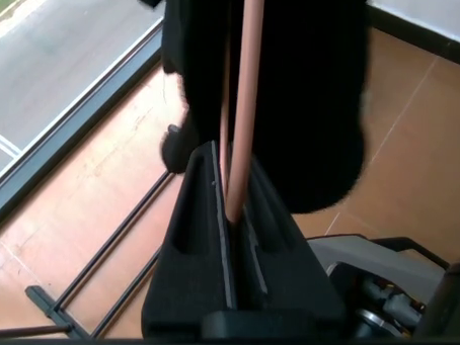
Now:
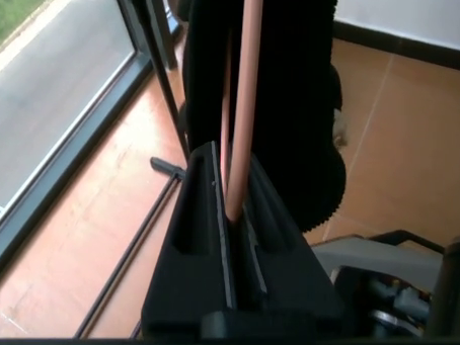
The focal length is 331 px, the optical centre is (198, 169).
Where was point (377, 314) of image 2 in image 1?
[364, 313]
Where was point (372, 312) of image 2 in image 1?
[359, 310]
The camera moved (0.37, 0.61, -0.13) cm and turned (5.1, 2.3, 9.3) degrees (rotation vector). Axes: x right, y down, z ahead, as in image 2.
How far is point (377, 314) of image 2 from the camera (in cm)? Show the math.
Match in image 1: (364, 313)
Lens distortion: small
With the camera's turn undone = (364, 313) rotated by (-5.1, -2.3, -9.3) degrees = (378, 317)
Parallax in y = 317 - 314 = 3 px, too small to triangulate
Depth ~ 85.6 cm
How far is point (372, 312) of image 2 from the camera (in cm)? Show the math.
Match in image 1: (359, 310)
Lens distortion: small
With the camera's turn undone = (359, 310) rotated by (-5.1, -2.3, -9.3) degrees = (372, 315)
Parallax in y = 315 - 312 = 3 px, too small to triangulate
Depth ~ 86.6 cm
